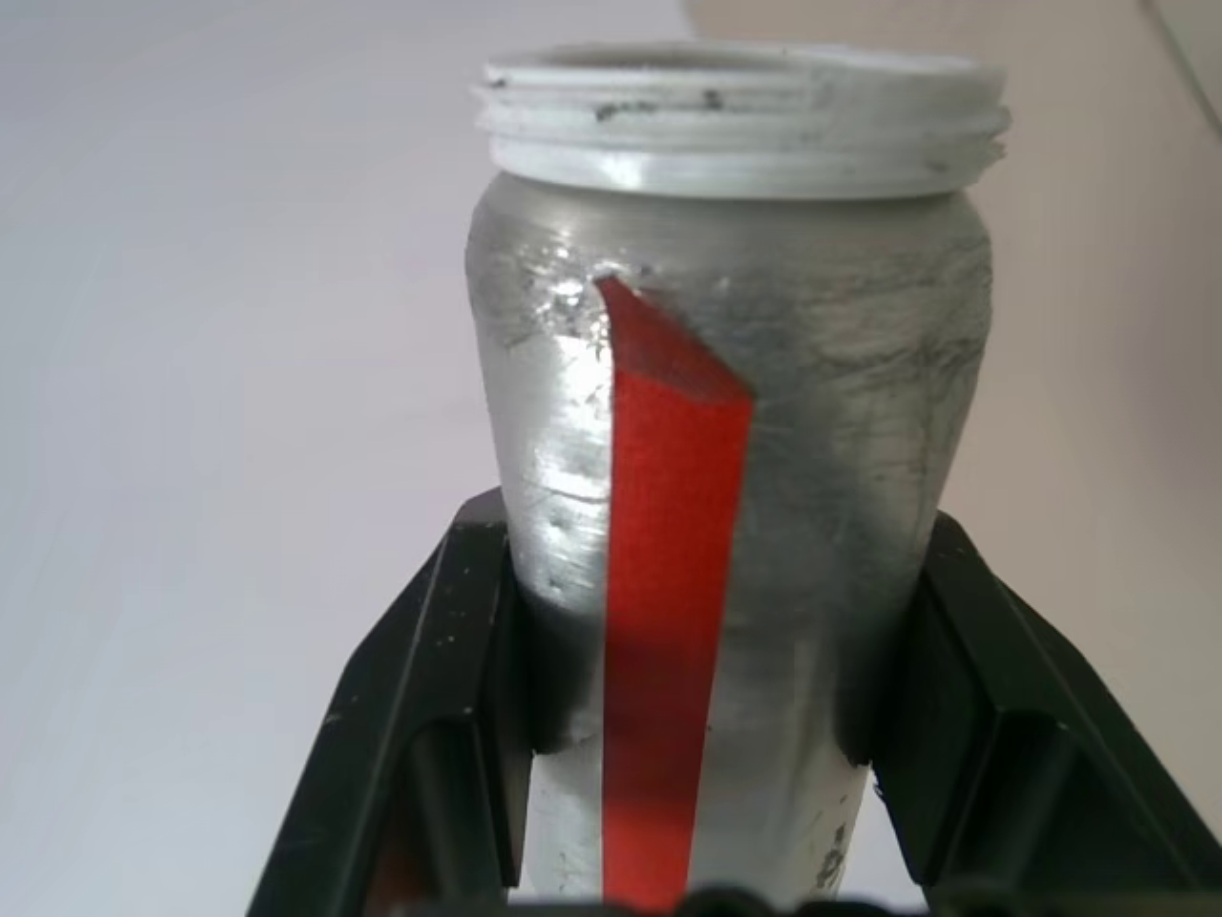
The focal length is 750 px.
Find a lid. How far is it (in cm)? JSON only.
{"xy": [697, 119], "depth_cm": 5.1}
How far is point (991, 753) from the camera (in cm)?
6.2
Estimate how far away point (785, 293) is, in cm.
5.3
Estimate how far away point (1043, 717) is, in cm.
6.0
